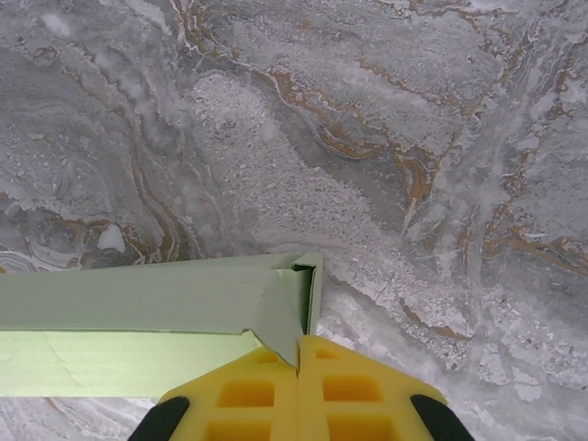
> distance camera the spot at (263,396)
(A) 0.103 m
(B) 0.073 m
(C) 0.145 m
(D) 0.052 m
(B) 0.073 m
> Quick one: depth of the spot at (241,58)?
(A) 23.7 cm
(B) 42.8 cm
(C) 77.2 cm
(A) 23.7 cm
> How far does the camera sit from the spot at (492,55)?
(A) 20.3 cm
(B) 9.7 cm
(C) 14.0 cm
(A) 20.3 cm
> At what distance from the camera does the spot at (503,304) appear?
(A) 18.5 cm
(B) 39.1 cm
(A) 18.5 cm
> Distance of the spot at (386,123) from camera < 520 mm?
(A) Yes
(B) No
(A) Yes
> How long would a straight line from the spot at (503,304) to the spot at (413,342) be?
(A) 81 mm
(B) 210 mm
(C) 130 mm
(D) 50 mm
(D) 50 mm
